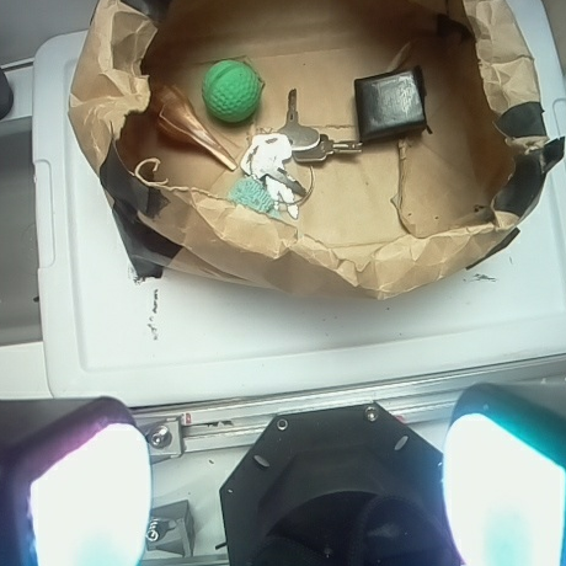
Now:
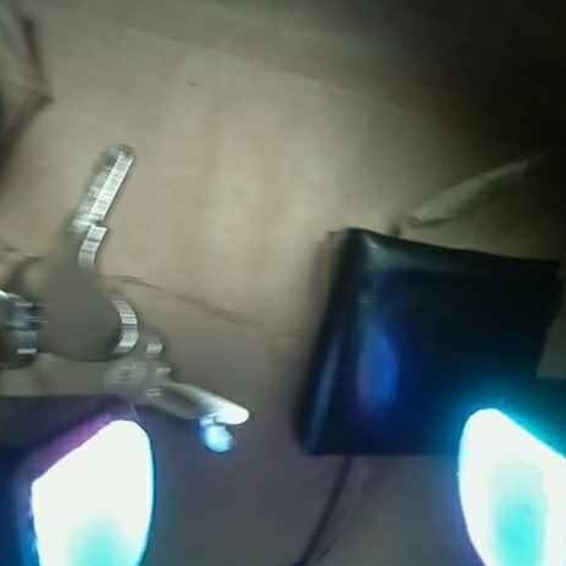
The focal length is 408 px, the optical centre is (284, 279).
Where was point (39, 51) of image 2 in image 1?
[259, 69]
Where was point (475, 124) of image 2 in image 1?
[401, 43]
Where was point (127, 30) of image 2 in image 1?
[282, 55]
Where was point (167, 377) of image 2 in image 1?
[333, 147]
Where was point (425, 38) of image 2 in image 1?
[374, 23]
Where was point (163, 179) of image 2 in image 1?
[310, 93]
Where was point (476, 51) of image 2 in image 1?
[393, 20]
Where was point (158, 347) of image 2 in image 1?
[327, 140]
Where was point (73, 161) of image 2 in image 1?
[282, 97]
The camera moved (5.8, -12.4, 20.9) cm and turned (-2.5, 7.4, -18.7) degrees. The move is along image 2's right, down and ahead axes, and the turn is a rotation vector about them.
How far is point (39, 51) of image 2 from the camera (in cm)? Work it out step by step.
Same point in image 1: (259, 69)
Lens distortion: too large to triangulate
Depth ≈ 9.4 cm
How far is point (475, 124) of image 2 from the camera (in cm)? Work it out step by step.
Same point in image 1: (401, 43)
Lens distortion: too large to triangulate
Depth ≈ 10.8 cm
